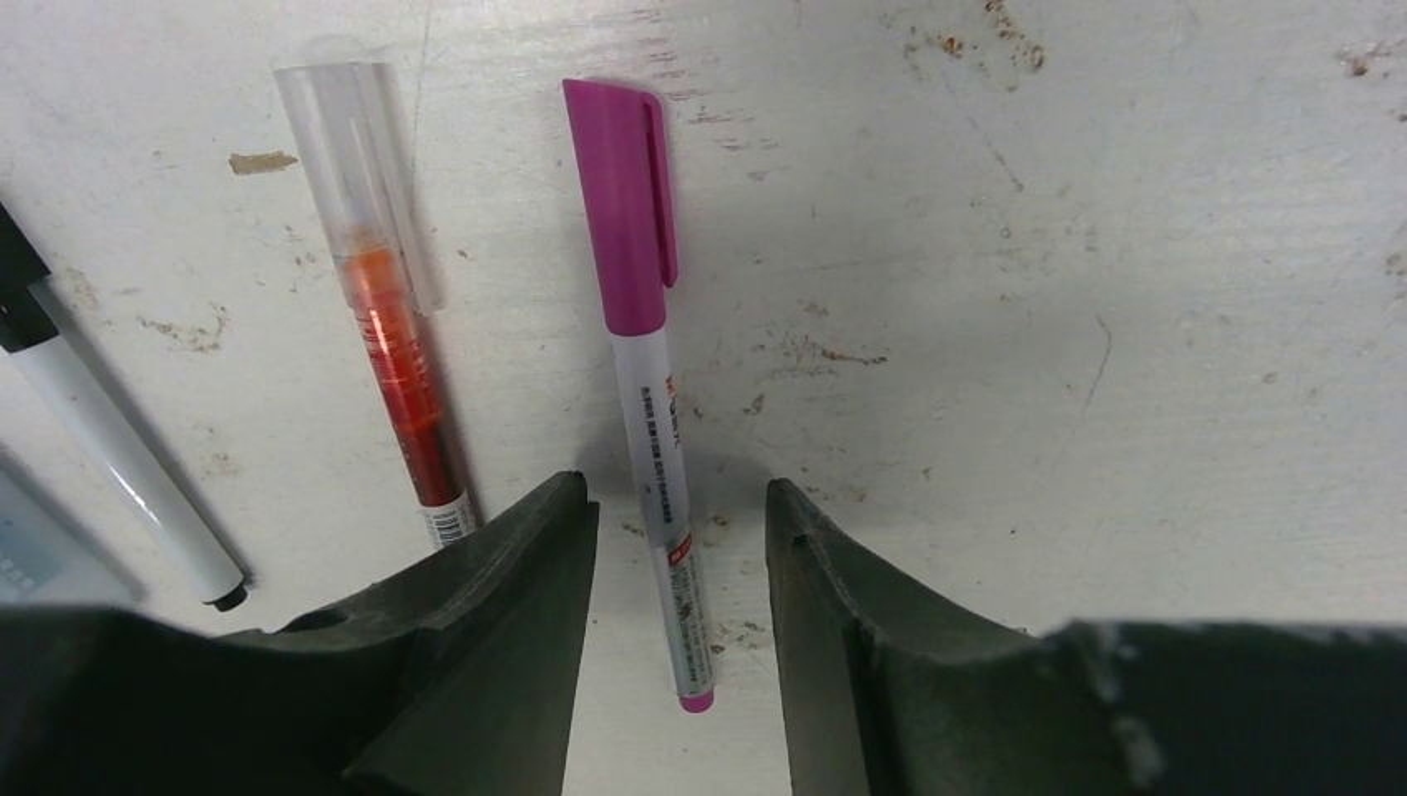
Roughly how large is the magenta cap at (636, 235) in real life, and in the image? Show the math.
Real size ≈ 4.0 cm
Edge pixels: (610, 85), (653, 330)
Size in pixels = √((653 - 610)² + (330 - 85)²) = 249 px
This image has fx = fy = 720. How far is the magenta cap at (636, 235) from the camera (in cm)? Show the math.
Distance = focal length · real size / size in pixels = 720 · 4.0 / 249 = 11.6 cm
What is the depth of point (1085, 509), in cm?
14.9
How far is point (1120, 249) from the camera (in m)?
0.12
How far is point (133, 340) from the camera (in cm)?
14.6
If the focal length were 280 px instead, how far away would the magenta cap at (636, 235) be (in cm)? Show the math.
Distance = focal length · real size / size in pixels = 280 · 4.0 / 249 = 4.5 cm
